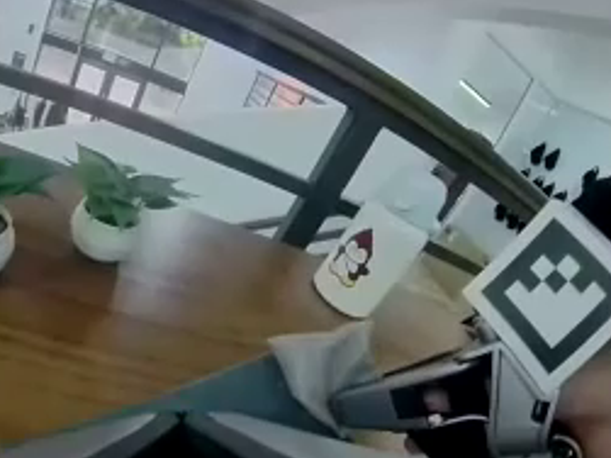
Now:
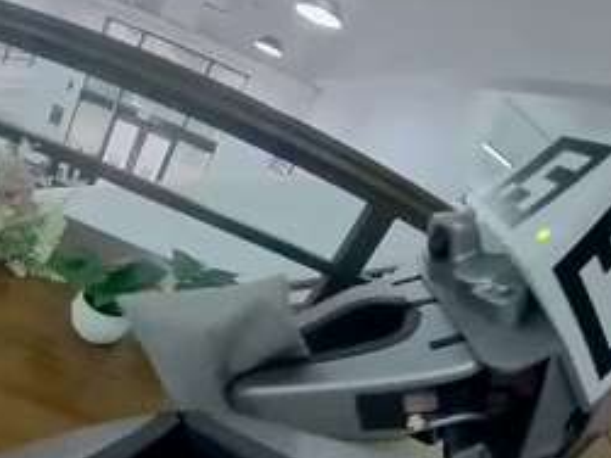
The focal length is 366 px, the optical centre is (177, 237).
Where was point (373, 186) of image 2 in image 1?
[361, 89]
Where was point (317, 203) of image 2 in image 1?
[289, 112]
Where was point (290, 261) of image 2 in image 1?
[259, 182]
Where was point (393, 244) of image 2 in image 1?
[379, 160]
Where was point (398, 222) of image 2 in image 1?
[385, 133]
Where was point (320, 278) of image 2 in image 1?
[295, 203]
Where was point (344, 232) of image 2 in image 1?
[321, 147]
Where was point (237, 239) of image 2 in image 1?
[193, 158]
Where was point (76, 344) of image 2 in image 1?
out of view
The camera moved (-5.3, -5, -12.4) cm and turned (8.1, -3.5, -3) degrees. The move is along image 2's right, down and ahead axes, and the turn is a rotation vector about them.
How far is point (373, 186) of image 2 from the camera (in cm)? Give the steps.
Same point in image 1: (361, 89)
Lens distortion: too large to triangulate
Estimated depth ≈ 65.3 cm
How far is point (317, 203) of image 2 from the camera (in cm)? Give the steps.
Same point in image 1: (289, 112)
Lens distortion: too large to triangulate
Estimated depth ≈ 76.0 cm
